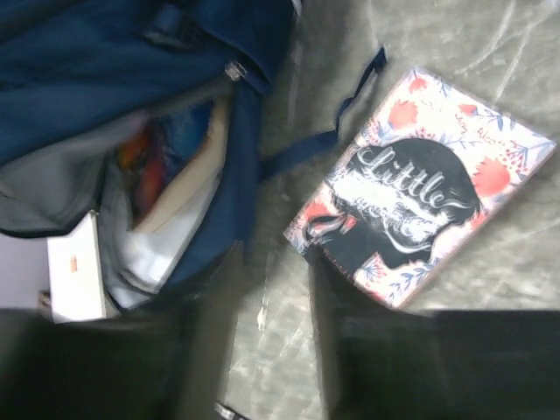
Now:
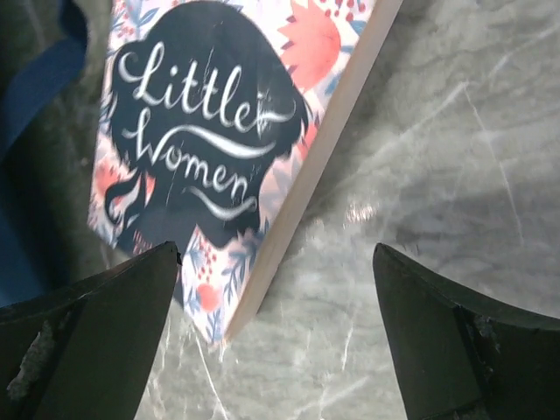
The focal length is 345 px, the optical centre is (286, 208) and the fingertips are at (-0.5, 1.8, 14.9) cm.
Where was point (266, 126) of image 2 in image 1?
[451, 209]
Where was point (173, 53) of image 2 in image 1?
[400, 158]
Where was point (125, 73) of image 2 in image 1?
[362, 159]
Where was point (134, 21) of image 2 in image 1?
[380, 137]
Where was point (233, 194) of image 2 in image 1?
[414, 239]
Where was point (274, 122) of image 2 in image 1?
[457, 207]
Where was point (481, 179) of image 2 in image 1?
out of view
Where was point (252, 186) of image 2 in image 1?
[431, 237]
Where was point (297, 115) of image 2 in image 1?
[473, 208]
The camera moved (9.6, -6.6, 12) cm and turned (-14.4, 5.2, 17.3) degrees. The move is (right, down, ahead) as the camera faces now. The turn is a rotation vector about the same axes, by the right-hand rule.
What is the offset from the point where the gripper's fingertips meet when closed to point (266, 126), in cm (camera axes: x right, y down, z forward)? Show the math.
Same point in image 1: (451, 209)
Lens distortion: small
Without the rotation = (451, 209) rotated by (14.4, -5.2, -17.3) degrees = (401, 78)
Parallax in x = 401 - 266 = 135 px
Pixels from centre = 401 - 286 = 115 px
Depth = (focal length × move right - pixels from centre × move ahead) / parallax = (345 × 9.6 - 115 × 12) / 135 = (3312 - 1380) / 135 = 1932 / 135 = 14.3 cm
Right of the camera = (x - centre x) × depth / focal length = (266 - 286) × 14.3 / 345 = -0.8 cm
Down from the camera = (y - centre y) × depth / focal length = (126 - 208) × 14.3 / 345 = -3.4 cm
From the fingertips = (right, down, depth) - fingertips = (-0.8, -3.4, 14.3) - (-0.5, 1.8, 14.9) = (-0.3, -5.2, -0.6) cm
Is that point where the fingertips would close? no
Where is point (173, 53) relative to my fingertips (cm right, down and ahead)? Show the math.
Same point in image 1: (400, 158)
Lens distortion: small
Without the rotation = (400, 158) rotated by (14.4, -5.2, -17.3) degrees = (340, 38)
Parallax in x = 340 - 173 = 167 px
Pixels from centre = 340 - 286 = 54 px
Depth = (focal length × move right - pixels from centre × move ahead) / parallax = (345 × 9.6 - 54 × 12) / 167 = (3312 - 648) / 167 = 2664 / 167 = 16.0 cm
Right of the camera = (x - centre x) × depth / focal length = (173 - 286) × 16.0 / 345 = -5.2 cm
Down from the camera = (y - centre y) × depth / focal length = (53 - 208) × 16.0 / 345 = -7.2 cm
From the fingertips = (right, down, depth) - fingertips = (-5.2, -7.2, 16.0) - (-0.5, 1.8, 14.9) = (-4.7, -9.0, 1.1) cm
Is that point where the fingertips would close? no
